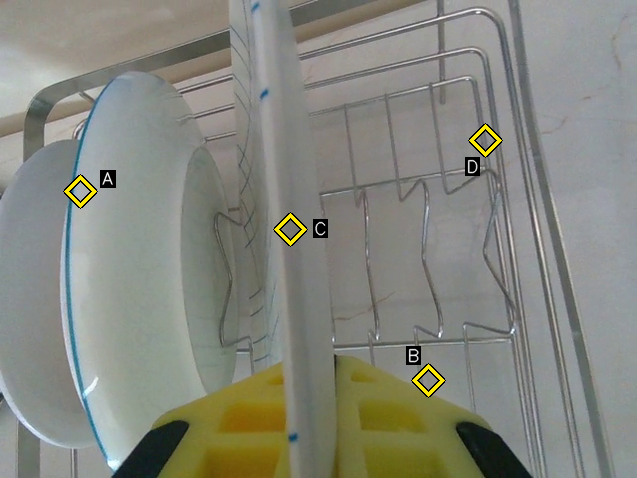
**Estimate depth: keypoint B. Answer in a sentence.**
The range from the camera to keypoint B is 10.5 inches.

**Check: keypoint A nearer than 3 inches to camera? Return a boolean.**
false

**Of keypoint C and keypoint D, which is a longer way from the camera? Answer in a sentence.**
Depth comparison of keypoint C and keypoint D: the farther is keypoint D.

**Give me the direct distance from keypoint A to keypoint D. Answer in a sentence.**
The segment joining keypoint A and keypoint D has a length of 9.9 inches.

